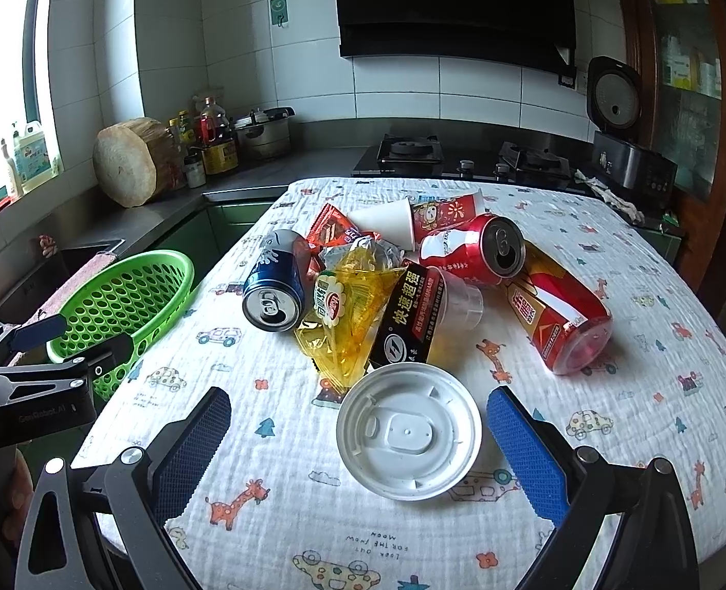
**Question:** Which would the camera see as farther away: the spot at x=274, y=382 or the spot at x=220, y=313?
A. the spot at x=220, y=313 B. the spot at x=274, y=382
**Answer:** A

**Question:** What depth would a depth sensor at the camera report for the spot at x=227, y=261?
A. 154.6 cm B. 82.0 cm C. 43.5 cm D. 291.7 cm
**Answer:** C

**Question:** Distance from camera: which is greater, the spot at x=302, y=145 or the spot at x=417, y=248?
A. the spot at x=417, y=248 B. the spot at x=302, y=145
**Answer:** B

**Question:** How far from the spot at x=220, y=313 is the spot at x=274, y=382?
A. 3.1 cm B. 1.5 cm C. 13.0 cm D. 6.4 cm
**Answer:** C

**Question:** Tell me how far into the scene the spot at x=576, y=154 sits, measured from the camera.
A. 100.4 cm B. 53.4 cm C. 15.1 cm D. 28.4 cm
**Answer:** A

**Question:** Depth of the spot at x=177, y=221 from the viewer?
A. 72.4 cm B. 132.2 cm
**Answer:** A

**Question:** Estimate the real-world distance between the spot at x=227, y=261 and the spot at x=576, y=154.
A. 390.5 cm B. 134.2 cm C. 191.6 cm D. 273.5 cm
**Answer:** B

